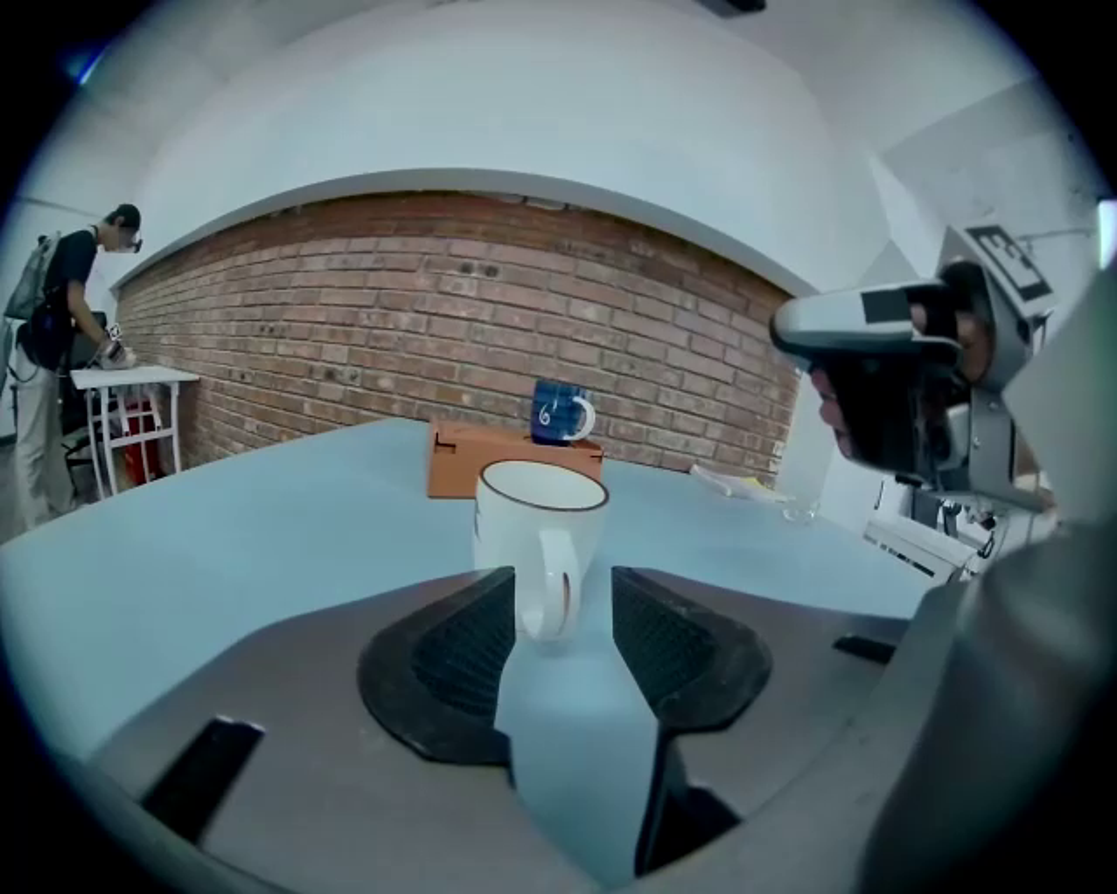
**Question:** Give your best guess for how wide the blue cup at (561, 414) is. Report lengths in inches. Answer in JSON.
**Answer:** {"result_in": 3.4}

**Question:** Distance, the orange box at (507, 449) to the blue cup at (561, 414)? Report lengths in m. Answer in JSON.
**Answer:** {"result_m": 0.089}

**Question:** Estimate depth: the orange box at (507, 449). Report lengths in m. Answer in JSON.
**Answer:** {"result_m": 0.315}

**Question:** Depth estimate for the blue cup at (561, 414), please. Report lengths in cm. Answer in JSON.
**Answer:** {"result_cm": 35.4}

